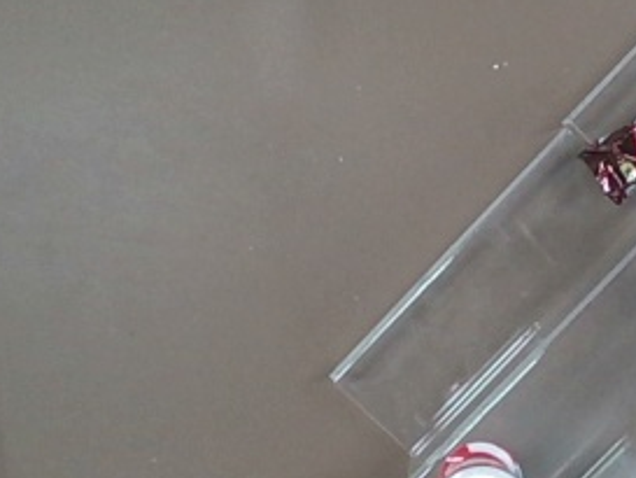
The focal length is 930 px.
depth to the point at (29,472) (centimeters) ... 64.7
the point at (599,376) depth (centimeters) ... 58.1
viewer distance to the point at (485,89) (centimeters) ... 59.6
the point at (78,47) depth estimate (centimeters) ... 63.7
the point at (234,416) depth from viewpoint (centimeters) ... 62.4
